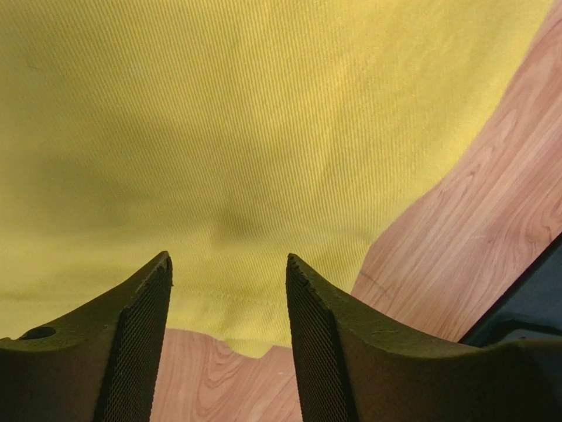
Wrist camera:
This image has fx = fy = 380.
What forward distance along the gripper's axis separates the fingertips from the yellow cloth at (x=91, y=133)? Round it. Approximately 6cm
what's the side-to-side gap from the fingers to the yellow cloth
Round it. Left 6cm
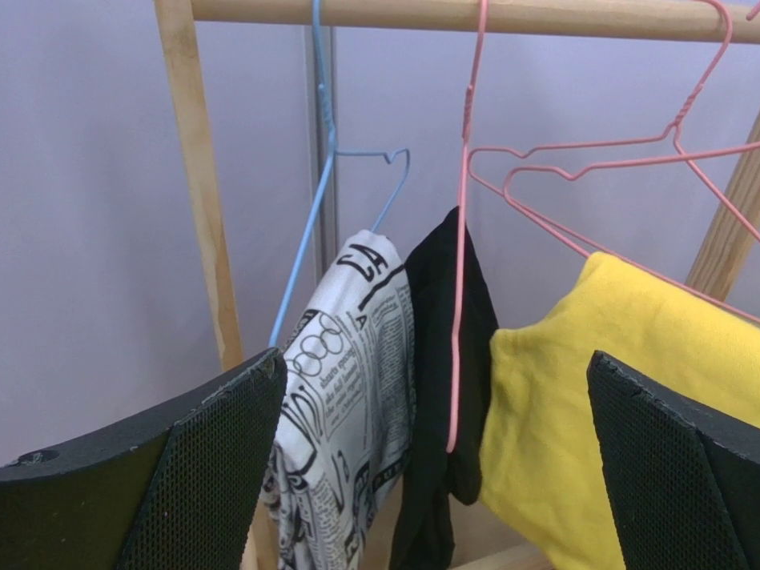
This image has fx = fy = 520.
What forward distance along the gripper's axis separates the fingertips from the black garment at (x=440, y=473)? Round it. Approximately 6cm
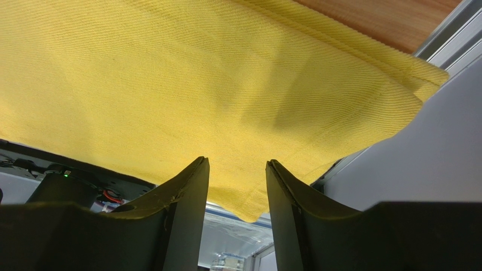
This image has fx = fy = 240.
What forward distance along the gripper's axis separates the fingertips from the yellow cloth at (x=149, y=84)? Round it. Approximately 5cm
